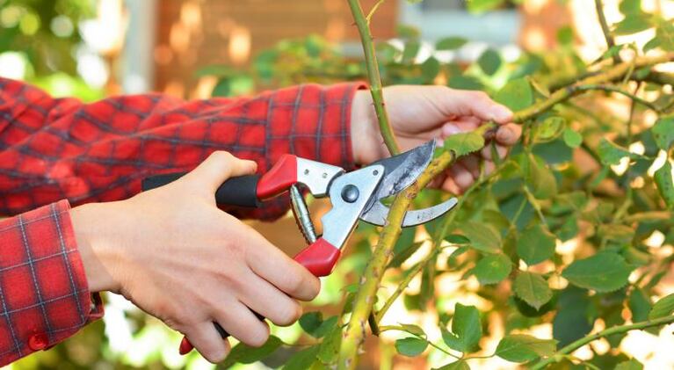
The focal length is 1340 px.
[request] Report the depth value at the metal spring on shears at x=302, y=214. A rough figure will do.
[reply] 84 cm.
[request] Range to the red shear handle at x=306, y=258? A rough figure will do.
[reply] 81 cm.
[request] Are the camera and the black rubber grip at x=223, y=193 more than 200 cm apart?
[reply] No.
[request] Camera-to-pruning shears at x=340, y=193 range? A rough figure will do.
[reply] 85 cm.
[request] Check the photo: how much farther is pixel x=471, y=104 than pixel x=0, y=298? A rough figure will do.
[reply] 16 cm.
